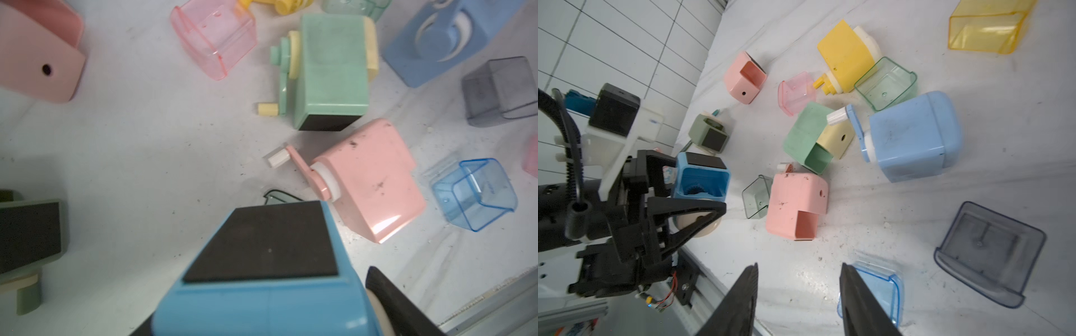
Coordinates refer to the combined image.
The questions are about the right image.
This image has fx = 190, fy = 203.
Q: Say how far the tool tip is from the blue tray located at (878,287).
A: ~16.0 centimeters
Q: How far laterally do the gripper fingers have to travel to be aligned with the blue sharpener located at (700,174)?
A: 12.2 centimeters left
Q: Along the approach axis only, how far from the fingertips to the blue sharpener located at (700,174)?
A: ~13.9 centimeters
